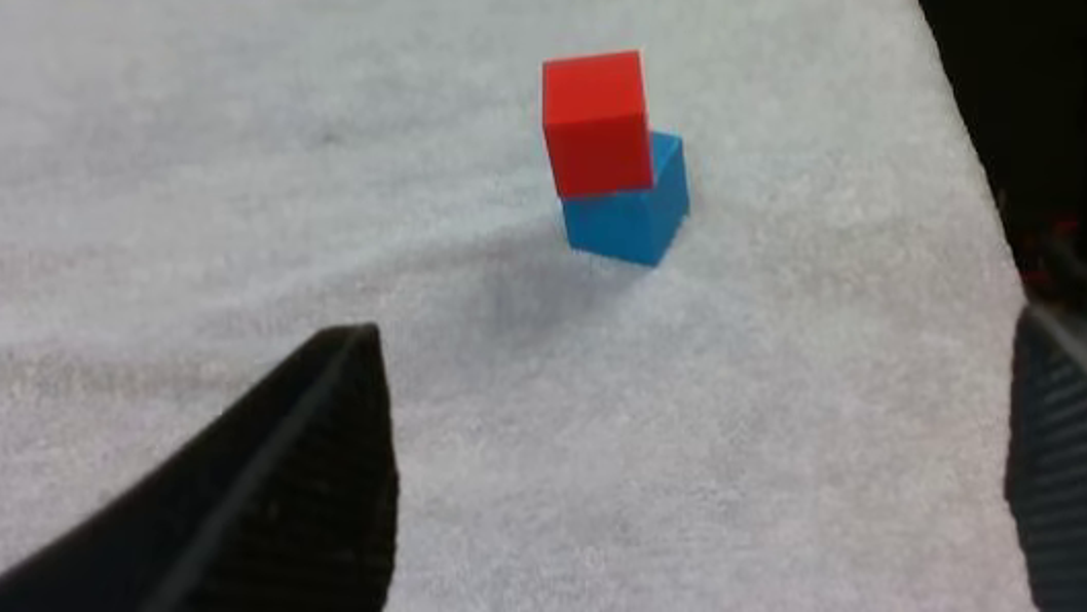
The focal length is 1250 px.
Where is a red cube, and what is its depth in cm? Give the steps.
Location: (596, 118)
Opposite edges: (587, 58), (603, 191)
Size in pixels = √((603 − 587)² + (191 − 58)²) = 134 px
Actual size ≈ 5.2 cm
Depth = focal length × actual size / size in pixels = 1250 × 5.2 / 134 = 48.5 cm
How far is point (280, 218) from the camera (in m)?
0.55
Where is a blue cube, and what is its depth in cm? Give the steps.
Location: (627, 226)
Opposite edges: (588, 249), (685, 174)
Size in pixels = √((685 − 588)² + (249 − 174)²) = 123 px
Actual size ≈ 5.1 cm
Depth = focal length × actual size / size in pixels = 1250 × 5.1 / 123 = 51.8 cm
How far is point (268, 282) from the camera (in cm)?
51.9
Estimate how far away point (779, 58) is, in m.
0.60
